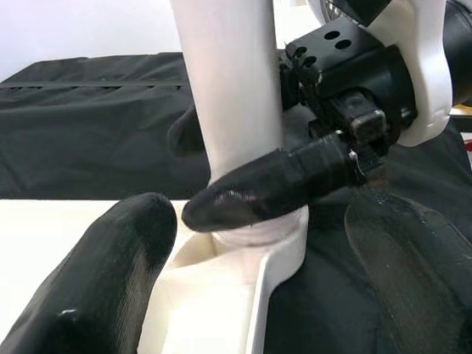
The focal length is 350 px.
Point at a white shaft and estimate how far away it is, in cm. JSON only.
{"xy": [223, 20], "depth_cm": 12.8}
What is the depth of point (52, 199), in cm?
26.8
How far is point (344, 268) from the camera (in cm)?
18.6
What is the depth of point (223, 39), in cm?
13.1
